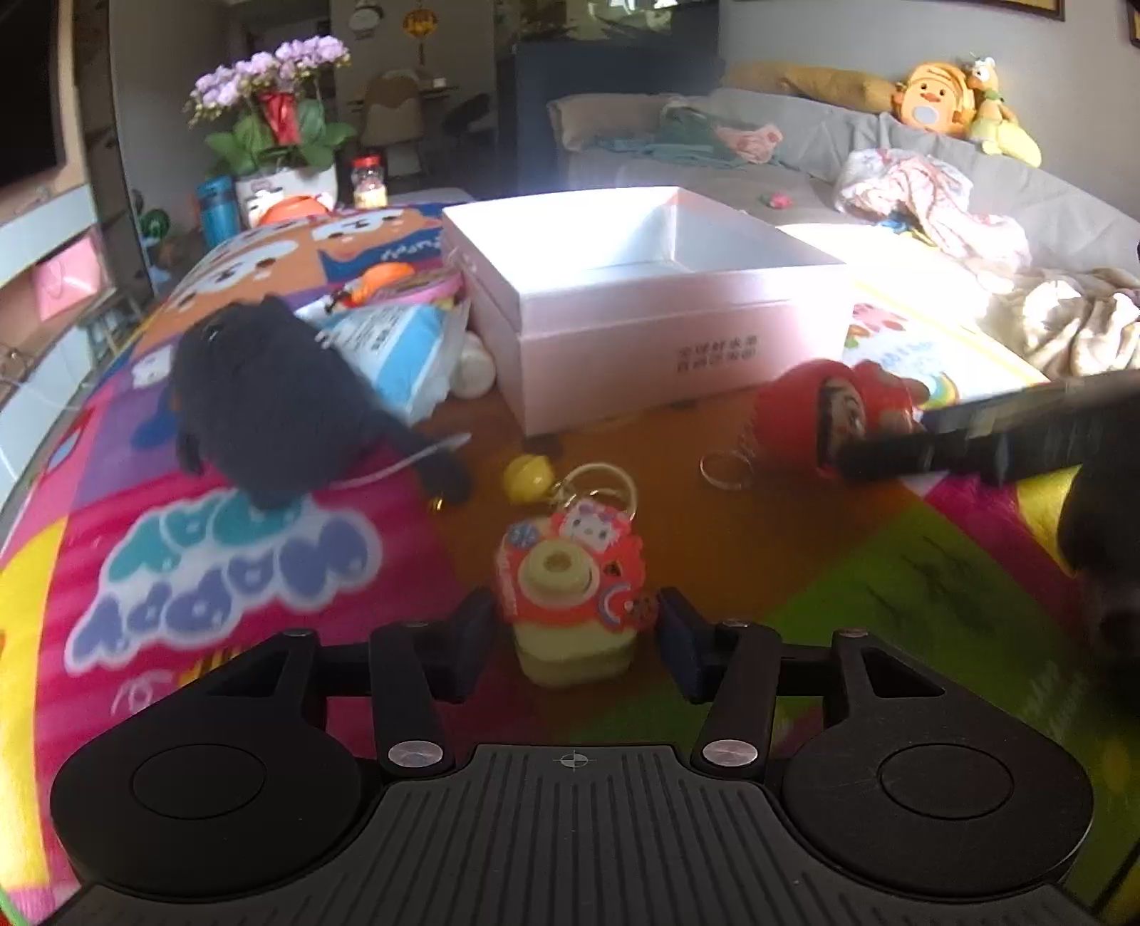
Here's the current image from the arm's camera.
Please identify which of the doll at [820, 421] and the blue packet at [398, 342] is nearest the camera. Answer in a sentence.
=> That would be the doll.
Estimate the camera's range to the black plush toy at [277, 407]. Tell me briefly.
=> Depth: 17.2 centimeters.
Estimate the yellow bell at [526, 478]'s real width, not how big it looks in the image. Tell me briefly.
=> Close to 2.2 centimeters.
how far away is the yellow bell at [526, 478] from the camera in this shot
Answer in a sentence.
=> It's roughly 20.5 centimeters from the lens.
